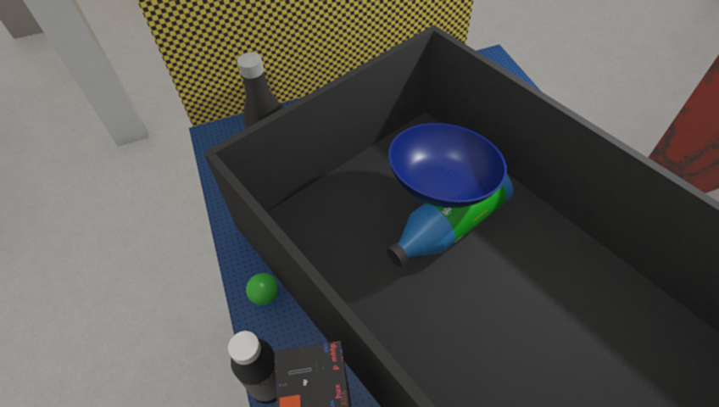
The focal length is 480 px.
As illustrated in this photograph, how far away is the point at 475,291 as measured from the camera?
0.656 metres

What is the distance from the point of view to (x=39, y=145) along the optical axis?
200.5cm

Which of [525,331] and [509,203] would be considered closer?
[525,331]

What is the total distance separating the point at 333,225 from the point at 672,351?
1.557 feet

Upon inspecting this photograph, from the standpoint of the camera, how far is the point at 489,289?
2.155 ft

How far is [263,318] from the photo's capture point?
2.120 ft

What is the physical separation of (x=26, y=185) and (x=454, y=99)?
6.003ft

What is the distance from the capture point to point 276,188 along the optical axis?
2.371ft

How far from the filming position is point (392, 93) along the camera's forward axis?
76.3 centimetres

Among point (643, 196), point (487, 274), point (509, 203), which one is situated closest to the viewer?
point (643, 196)

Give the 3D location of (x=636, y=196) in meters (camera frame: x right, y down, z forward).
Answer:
(0.346, -0.009, 0.599)

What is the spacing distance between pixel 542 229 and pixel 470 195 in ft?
0.462

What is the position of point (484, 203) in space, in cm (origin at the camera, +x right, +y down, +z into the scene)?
(17.5, 0.1, 67.1)

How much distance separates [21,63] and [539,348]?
269.2 centimetres

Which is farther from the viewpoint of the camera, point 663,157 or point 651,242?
point 663,157

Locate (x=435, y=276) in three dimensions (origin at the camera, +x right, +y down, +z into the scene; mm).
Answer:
(106, 103, 671)

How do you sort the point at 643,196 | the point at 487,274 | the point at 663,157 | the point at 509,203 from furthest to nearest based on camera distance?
the point at 663,157 → the point at 509,203 → the point at 487,274 → the point at 643,196

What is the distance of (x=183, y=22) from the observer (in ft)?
2.803

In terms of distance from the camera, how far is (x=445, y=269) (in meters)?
0.677

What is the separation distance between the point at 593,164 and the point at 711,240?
15.5 centimetres

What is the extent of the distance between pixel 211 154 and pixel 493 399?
0.453 m

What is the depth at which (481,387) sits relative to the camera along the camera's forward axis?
58.2 cm

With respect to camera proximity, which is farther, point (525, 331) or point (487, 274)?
point (487, 274)
